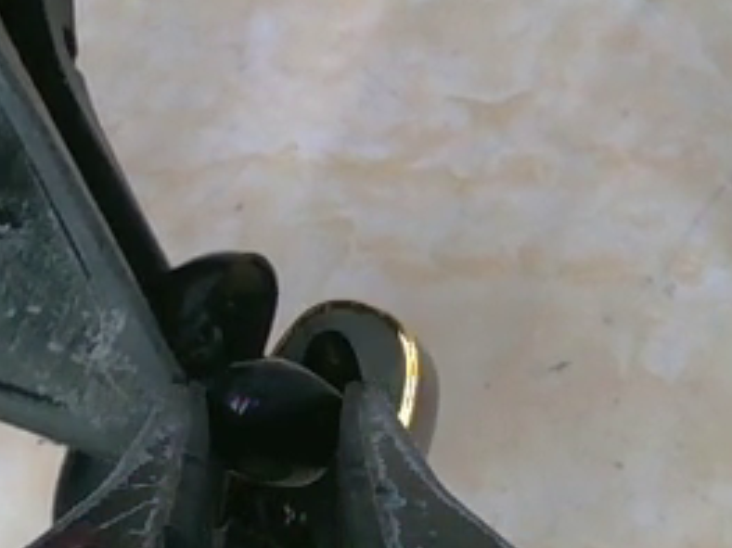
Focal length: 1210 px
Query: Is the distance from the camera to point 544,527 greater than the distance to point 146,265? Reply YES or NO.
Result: YES
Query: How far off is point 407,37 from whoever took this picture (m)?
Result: about 0.416 meters
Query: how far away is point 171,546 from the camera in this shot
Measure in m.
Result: about 0.095 meters
